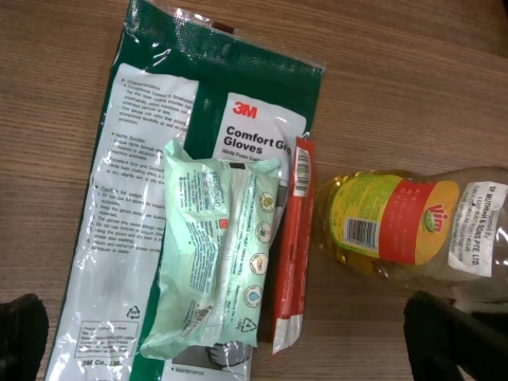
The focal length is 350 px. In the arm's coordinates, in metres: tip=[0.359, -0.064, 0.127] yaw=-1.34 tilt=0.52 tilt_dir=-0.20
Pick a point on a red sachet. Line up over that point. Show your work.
Red sachet: pixel (294, 243)
Where the gripper would land: (183, 251)
Gap right in the picture ~ 0.076 m
Gap up in the picture ~ 0.001 m
Picture right, in the arm's axes = (cos(yaw), sin(yaw)) = (cos(-1.34), sin(-1.34)) = (0.229, -0.973)
Picture up, in the arm's axes = (-sin(yaw), cos(yaw)) = (0.973, 0.229)
Move = gap right * picture right + gap up * picture up = 0.076 * (0.229, -0.973) + 0.001 * (0.973, 0.229) = (0.018, -0.074) m
Goal = tip + move = (0.359, -0.064) + (0.018, -0.074) = (0.377, -0.138) m
Length of the move = sqrt(0.018**2 + (-0.074)**2) = 0.076 m
Lined up before the move (within 0.02 m)? 0.076 >= 0.02, so no
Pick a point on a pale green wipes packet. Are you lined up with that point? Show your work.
Pale green wipes packet: pixel (209, 254)
Where the gripper would land: (183, 251)
Gap right in the picture ~ 0.013 m
Gap up in the picture ~ 0.000 m
Picture right, in the arm's axes = (cos(yaw), sin(yaw)) = (cos(-1.34), sin(-1.34)) = (0.229, -0.973)
Picture up, in the arm's axes = (-sin(yaw), cos(yaw)) = (0.973, 0.229)
Move = gap right * picture right + gap up * picture up = 0.013 * (0.229, -0.973) + 0.000 * (0.973, 0.229) = (0.003, -0.013) m
Goal = tip + move = (0.359, -0.064) + (0.003, -0.013) = (0.362, -0.077) m
Length of the move = sqrt(0.003**2 + (-0.013)**2) = 0.013 m
Lined up (within 0.02 m)? 0.013 < 0.02, so yes
